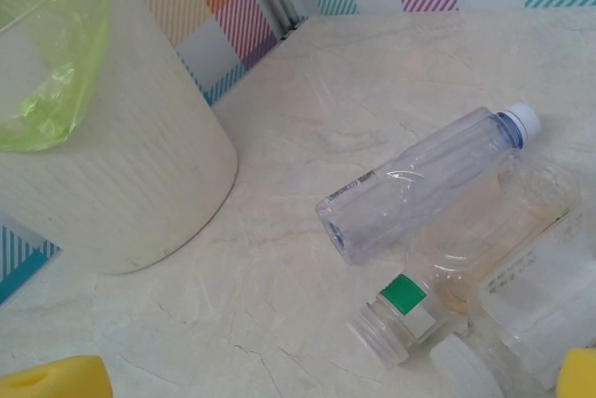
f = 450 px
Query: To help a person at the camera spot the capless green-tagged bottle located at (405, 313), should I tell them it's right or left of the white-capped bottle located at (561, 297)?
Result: left
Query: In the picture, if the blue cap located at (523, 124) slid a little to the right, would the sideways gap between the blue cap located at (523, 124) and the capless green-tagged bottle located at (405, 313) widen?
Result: yes
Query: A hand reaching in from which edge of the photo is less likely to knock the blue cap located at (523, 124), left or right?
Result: left
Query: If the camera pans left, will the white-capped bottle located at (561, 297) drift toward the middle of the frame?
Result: no
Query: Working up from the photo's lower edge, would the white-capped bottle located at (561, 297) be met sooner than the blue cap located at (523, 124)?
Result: yes
